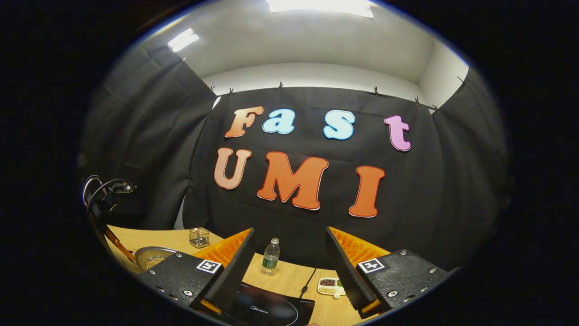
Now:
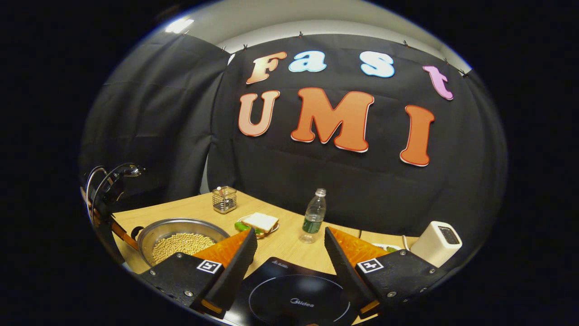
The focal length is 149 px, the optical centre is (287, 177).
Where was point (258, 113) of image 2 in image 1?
[231, 169]
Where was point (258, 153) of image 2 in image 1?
[228, 204]
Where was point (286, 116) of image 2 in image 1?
[254, 175]
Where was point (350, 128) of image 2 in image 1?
[305, 190]
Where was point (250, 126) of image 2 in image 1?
[224, 179]
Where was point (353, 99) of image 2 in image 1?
[310, 165]
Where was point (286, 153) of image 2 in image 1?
[252, 206]
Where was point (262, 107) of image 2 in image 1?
[235, 164]
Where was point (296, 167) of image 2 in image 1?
[258, 220]
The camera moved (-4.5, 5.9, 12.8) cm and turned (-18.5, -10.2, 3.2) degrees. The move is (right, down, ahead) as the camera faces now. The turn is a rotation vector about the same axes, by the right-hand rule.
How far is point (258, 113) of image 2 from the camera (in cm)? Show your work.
Match in image 1: (231, 169)
Lens distortion: too large to triangulate
Estimated depth ≈ 75.1 cm
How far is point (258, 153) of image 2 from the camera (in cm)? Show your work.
Match in image 1: (228, 204)
Lens distortion: small
With the camera's turn undone = (228, 204) rotated by (18.5, 10.2, -3.2) degrees = (258, 158)
Parallax in y = 158 − 153 = 5 px, too small to triangulate
Estimated depth ≈ 79.0 cm
